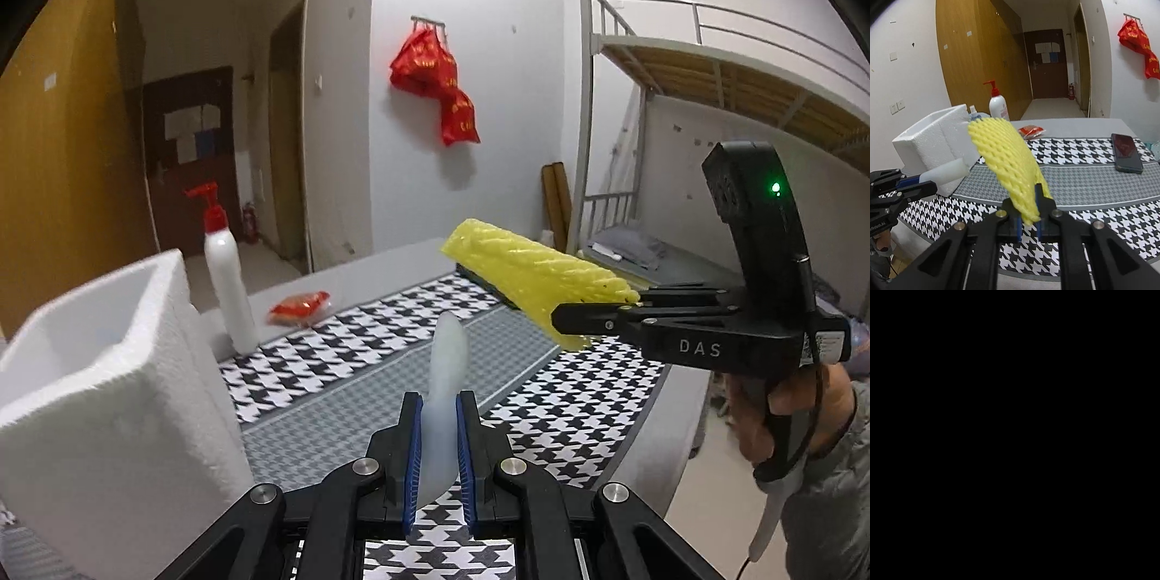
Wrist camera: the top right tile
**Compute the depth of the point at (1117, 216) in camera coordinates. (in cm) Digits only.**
15.9

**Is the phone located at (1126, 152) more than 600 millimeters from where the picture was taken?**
no

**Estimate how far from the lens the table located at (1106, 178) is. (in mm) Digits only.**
236

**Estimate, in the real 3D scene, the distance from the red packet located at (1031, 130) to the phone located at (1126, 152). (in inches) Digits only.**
11.4

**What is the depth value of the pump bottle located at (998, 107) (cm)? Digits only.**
39.8

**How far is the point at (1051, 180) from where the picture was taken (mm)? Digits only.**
272

